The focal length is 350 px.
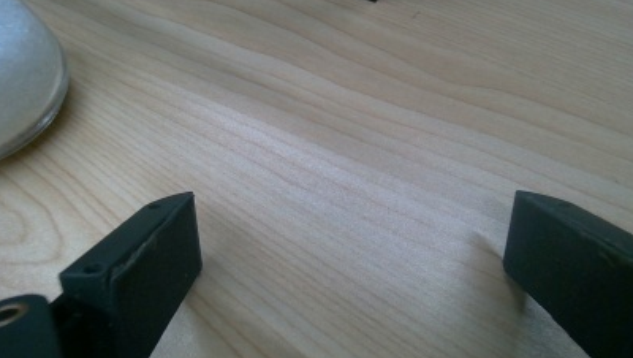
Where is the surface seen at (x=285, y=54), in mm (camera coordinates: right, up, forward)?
(-11, 46, 128)

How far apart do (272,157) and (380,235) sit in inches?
1.56

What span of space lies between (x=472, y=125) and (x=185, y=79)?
9.9cm

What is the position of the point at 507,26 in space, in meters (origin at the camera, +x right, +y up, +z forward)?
(0.074, 0.059, 0.133)

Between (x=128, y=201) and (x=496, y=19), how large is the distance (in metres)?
0.147

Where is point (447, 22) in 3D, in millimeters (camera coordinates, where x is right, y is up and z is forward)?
(51, 61, 135)

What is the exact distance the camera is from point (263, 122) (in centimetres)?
11.2

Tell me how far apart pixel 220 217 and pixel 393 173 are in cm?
5.1

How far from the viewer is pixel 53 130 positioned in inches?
4.42

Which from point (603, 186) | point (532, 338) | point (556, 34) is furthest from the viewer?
point (556, 34)

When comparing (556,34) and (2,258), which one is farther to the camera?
(556,34)

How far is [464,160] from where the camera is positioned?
0.103 m

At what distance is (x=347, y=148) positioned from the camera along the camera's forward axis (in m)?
0.106

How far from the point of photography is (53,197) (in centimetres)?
10.0

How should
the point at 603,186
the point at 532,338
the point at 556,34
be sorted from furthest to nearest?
the point at 556,34, the point at 603,186, the point at 532,338

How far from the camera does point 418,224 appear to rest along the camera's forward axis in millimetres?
94

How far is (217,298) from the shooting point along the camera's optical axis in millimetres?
85

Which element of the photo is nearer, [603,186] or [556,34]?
[603,186]

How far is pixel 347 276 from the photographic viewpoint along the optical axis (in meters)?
0.087

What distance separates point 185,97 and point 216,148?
0.025 meters

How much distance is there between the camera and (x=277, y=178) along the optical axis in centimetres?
10.2

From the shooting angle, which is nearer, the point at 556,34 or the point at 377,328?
the point at 377,328

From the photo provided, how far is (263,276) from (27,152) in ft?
0.284
